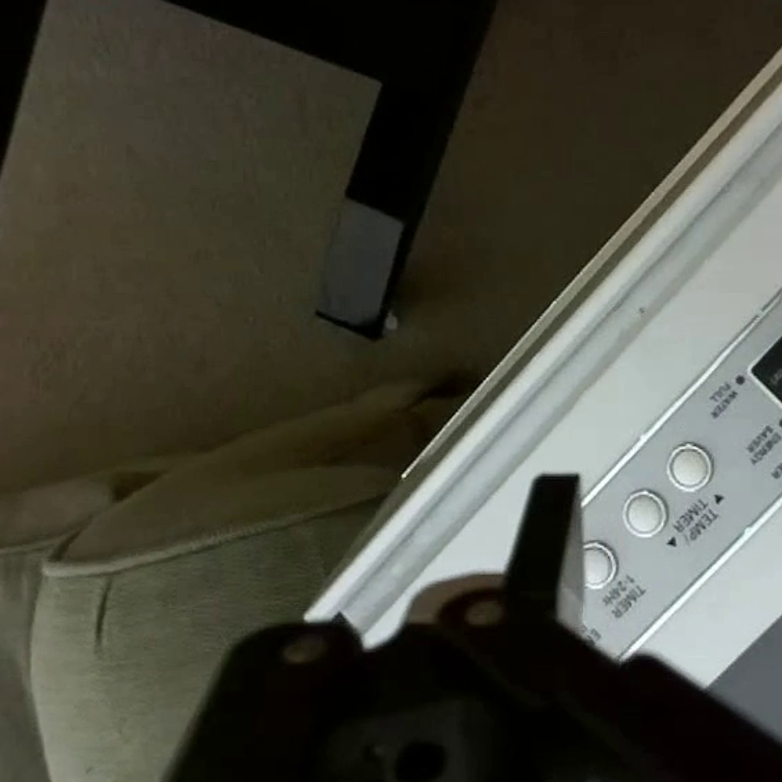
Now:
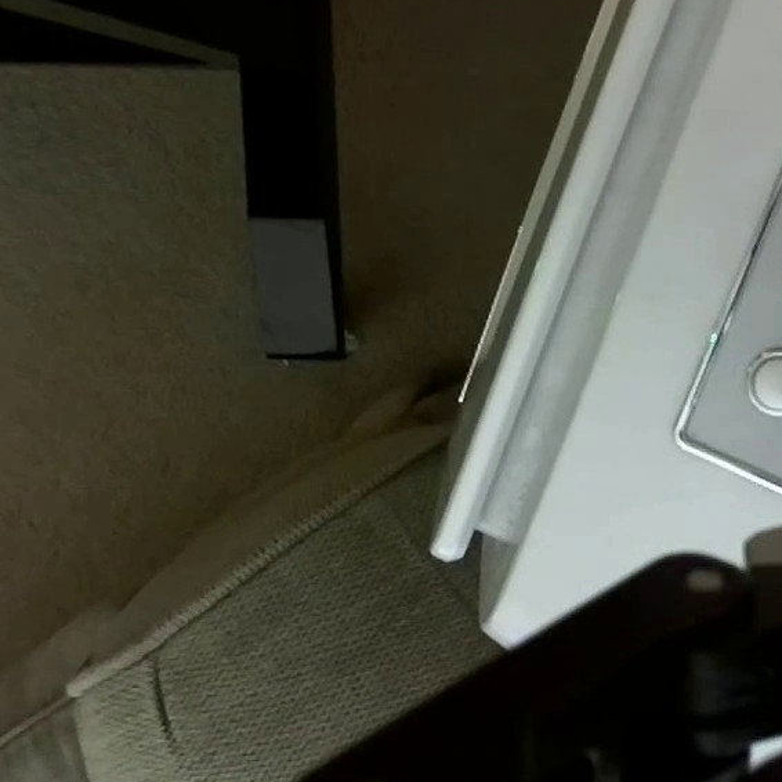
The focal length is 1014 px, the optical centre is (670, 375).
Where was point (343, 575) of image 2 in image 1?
[265, 574]
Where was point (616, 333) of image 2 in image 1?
[463, 537]
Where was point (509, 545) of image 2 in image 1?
hidden
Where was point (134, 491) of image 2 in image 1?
[168, 372]
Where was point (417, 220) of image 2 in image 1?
[486, 243]
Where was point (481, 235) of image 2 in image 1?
[533, 276]
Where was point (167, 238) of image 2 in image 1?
[277, 177]
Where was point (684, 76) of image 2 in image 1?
[570, 391]
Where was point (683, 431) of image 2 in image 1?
hidden
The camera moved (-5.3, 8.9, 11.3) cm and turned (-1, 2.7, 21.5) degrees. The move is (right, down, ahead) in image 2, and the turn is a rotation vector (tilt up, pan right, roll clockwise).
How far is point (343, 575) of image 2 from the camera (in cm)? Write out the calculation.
In image 1: (265, 574)
Lens distortion: small
With the camera's turn undone = (265, 574) rotated by (1, -2.7, -21.5) degrees = (312, 705)
Disparity in y = 705 − 575 = 130 px
Pixels from centre = 705 − 375 = 330 px
Depth = (focal length × move down − pixels from centre × move ahead) ÷ disparity = (1014 × 8.9 − 330 × 11.3) ÷ 130 = (9024.6 − 3729) ÷ 130 = 5295.6 ÷ 130 = 40.7 cm
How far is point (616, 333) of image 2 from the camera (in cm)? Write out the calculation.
In image 1: (463, 537)
Lens distortion: small
With the camera's turn undone = (463, 537) rotated by (1, -2.7, -21.5) degrees = (486, 594)
Disparity in y = 594 − 333 = 261 px
Pixels from centre = 594 − 375 = 219 px
Depth = (focal length × move down − pixels from centre × move ahead) ÷ disparity = (1014 × 8.9 − 219 × 11.3) ÷ 261 = (9024.6 − 2474.7) ÷ 261 = 6549.9 ÷ 261 = 25.1 cm
